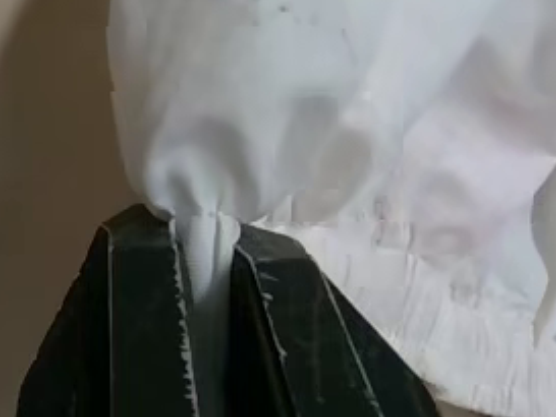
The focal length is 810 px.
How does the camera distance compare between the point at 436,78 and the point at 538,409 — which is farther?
the point at 538,409

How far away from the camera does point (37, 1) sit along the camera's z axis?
0.414ft

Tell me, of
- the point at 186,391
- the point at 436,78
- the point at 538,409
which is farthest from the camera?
the point at 538,409

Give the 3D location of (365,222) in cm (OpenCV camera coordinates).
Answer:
(1.5, 0.2, 15.3)

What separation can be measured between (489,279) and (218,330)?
12.1 centimetres

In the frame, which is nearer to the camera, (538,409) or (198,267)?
(198,267)

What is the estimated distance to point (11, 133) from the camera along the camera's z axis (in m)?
0.13

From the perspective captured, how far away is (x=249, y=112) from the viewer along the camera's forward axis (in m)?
0.08

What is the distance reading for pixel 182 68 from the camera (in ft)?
0.27

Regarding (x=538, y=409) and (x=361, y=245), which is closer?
(x=361, y=245)

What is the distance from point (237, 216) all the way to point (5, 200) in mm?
58

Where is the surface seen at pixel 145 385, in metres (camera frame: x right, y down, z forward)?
(-0.011, 0.014, 0.064)

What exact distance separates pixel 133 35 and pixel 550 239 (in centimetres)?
14.6

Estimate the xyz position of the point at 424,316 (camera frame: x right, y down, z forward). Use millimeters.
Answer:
(29, 21, 170)

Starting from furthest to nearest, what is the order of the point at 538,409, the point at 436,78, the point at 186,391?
the point at 538,409 > the point at 436,78 > the point at 186,391

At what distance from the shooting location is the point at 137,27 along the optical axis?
3.41 inches

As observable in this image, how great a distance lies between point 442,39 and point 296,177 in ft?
0.18

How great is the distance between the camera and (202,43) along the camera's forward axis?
0.08 metres

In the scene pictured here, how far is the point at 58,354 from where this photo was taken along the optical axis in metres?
0.07

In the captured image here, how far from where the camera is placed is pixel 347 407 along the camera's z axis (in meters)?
0.07

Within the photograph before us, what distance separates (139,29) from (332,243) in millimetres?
66

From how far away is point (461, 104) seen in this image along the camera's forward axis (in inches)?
6.62

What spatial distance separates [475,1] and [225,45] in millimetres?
72
